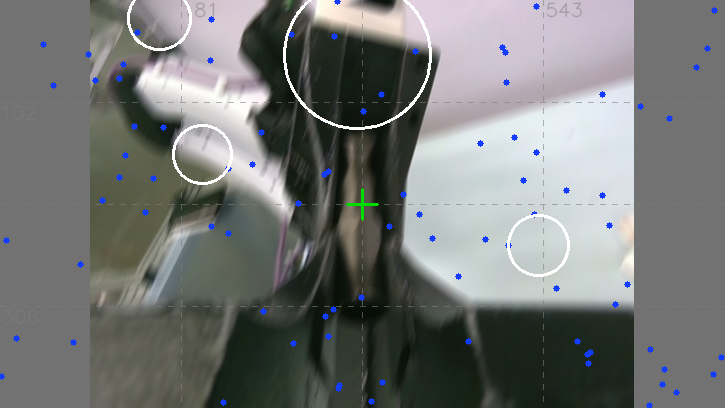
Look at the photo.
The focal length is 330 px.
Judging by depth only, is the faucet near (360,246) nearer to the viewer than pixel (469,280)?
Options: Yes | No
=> Yes
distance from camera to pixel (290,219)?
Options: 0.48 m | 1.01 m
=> 0.48 m
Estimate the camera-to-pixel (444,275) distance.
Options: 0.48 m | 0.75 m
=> 0.48 m
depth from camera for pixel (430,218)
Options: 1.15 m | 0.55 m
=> 0.55 m
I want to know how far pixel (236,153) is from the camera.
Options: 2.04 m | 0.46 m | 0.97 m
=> 0.46 m
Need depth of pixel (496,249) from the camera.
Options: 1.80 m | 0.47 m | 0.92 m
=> 0.47 m
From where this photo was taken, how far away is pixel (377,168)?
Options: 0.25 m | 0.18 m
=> 0.18 m
